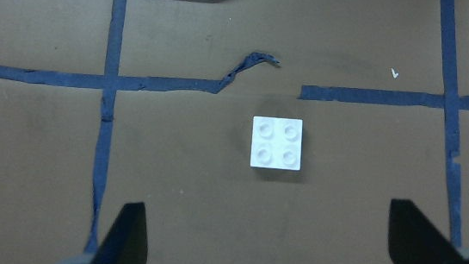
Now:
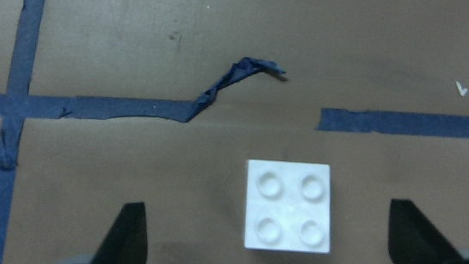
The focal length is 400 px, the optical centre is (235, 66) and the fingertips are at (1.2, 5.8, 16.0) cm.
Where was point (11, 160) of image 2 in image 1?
[109, 115]
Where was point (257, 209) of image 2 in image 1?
[258, 144]
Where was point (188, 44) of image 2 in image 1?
[217, 43]
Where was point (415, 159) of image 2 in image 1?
[360, 117]
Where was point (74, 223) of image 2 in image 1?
[149, 153]
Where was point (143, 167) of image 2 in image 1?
[189, 121]
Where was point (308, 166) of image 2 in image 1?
[289, 120]
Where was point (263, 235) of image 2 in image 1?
[261, 159]
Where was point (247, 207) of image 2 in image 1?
[252, 143]
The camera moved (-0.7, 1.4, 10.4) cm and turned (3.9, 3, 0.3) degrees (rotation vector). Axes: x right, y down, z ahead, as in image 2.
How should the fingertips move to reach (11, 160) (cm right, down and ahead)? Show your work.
Match in image 1: (109, 115)
Lens distortion: small
With the camera's turn undone = (109, 115) rotated by (-3.9, -3, -0.3) degrees = (84, 145)
Parallax in x = 84 - 11 = 73 px
Pixels from centre = 84 - 235 = -151 px
Depth = (focal length * move right - pixels from centre * move ahead) / parallax = (400 * (-0.7) - (-151) * 10.4) / 73 = (-280 - (-1570.4)) / 73 = 1290.4 / 73 = 17.7 cm
Right of the camera = (x - centre x) * depth / focal length = (11 - 235) * 17.7 / 400 = -9.9 cm
Down from the camera = (y - centre y) * depth / focal length = (160 - 66) * 17.7 / 400 = 4.2 cm
From the fingertips = (right, down, depth) - fingertips = (-9.9, 4.2, 17.7) - (1.2, 5.8, 16.0) = (-11.1, -1.6, 1.7) cm
Is that point where the fingertips would close? no
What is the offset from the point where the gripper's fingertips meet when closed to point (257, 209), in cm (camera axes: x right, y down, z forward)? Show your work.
Match in image 1: (258, 144)
Lens distortion: small
With the camera's turn undone = (258, 144) rotated by (-3.9, -3, -0.3) degrees = (238, 172)
Parallax in y = 172 - 209 = -37 px
Pixels from centre = 172 - 66 = 106 px
Depth = (focal length * move down - pixels from centre * move ahead) / parallax = (400 * 1.4 - 106 * 10.4) / (-37) = (560 - 1102.4) / (-37) = -542.4 / (-37) = 14.7 cm
Right of the camera = (x - centre x) * depth / focal length = (257 - 235) * 14.7 / 400 = 0.8 cm
Down from the camera = (y - centre y) * depth / focal length = (209 - 66) * 14.7 / 400 = 5.3 cm
From the fingertips = (right, down, depth) - fingertips = (0.8, 5.3, 14.7) - (1.2, 5.8, 16.0) = (-0.4, -0.5, -1.3) cm
Is that point where the fingertips would close? yes
